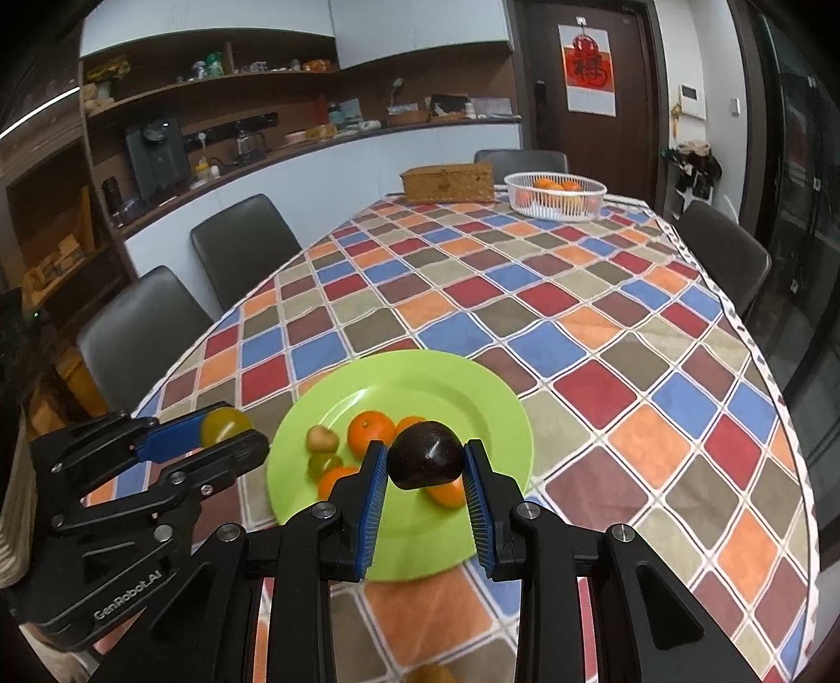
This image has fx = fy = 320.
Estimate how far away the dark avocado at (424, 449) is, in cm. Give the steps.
True size ~ 2.5 cm
Edge pixels: (421, 421), (429, 487)
Size in pixels = sqrt((429 - 421)**2 + (487 - 421)**2) = 66 px
Distance from the camera = focal length * true size / size in pixels = 320 * 2.5 / 66 = 12.1 cm
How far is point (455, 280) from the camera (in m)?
0.468
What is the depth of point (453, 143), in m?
1.526
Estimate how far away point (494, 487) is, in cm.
9.0
